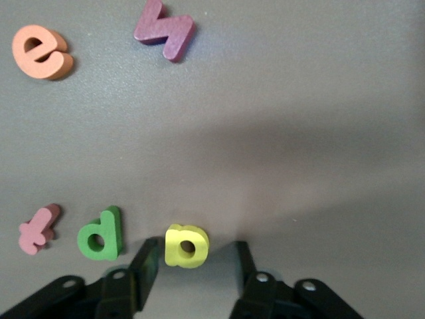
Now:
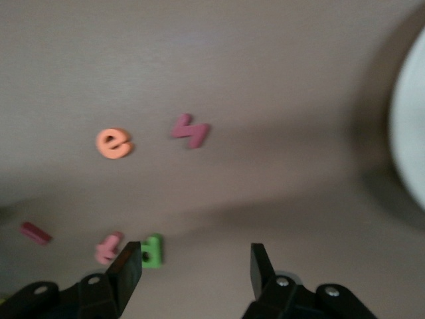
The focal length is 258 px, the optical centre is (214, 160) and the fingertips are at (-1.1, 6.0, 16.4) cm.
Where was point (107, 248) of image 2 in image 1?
[39, 230]
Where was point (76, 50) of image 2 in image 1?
out of view
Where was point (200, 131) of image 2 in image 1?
[181, 30]
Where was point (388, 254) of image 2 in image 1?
out of view
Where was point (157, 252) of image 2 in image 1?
[114, 236]
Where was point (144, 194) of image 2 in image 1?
[92, 141]
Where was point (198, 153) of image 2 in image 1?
[177, 70]
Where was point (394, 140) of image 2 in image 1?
out of view
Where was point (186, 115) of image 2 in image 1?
[158, 1]
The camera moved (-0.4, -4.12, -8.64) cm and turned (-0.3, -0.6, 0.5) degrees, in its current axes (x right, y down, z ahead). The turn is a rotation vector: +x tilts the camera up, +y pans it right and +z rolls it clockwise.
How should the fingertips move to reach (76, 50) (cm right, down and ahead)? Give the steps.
Same point in image 1: out of view, so can't triangulate
Estimated depth ≈ 20.8 cm
Right of the camera ≈ -11.3 cm
Down from the camera ≈ -9.0 cm
From the fingertips = (right, down, depth) − fingertips = (-11.3, -9.0, 20.8) − (-1.1, 6.0, 16.4) = (-10.2, -15.0, 4.4) cm
Is that point where the fingertips would close? no
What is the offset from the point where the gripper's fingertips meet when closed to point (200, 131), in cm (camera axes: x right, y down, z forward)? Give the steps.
Same point in image 1: (181, 30)
Lens distortion: small
Corrected for the turn = (181, 30) rotated by (0.3, 0.6, -0.5) degrees = (183, 29)
Parallax in y = 29 − 131 = -102 px
Pixels from centre = 29 − 160 = -131 px
Depth = (focal length × move down − pixels from centre × move ahead) / parallax = (258 × (-4.12) − (-131) × (-8.64)) / (-102) = (-1062.96 − 1131.84) / (-102) = -2194.8 / (-102) = 21.5 cm
Right of the camera = (x − centre x) × depth / focal length = (200 − 214) × 21.5 / 258 = -1.2 cm
Down from the camera = (y − centre y) × depth / focal length = (131 − 160) × 21.5 / 258 = -2.4 cm
From the fingertips = (right, down, depth) − fingertips = (-1.2, -2.4, 21.5) − (-1.1, 6.0, 16.4) = (-0.1, -8.4, 5.1) cm
Is that point where the fingertips would close? no
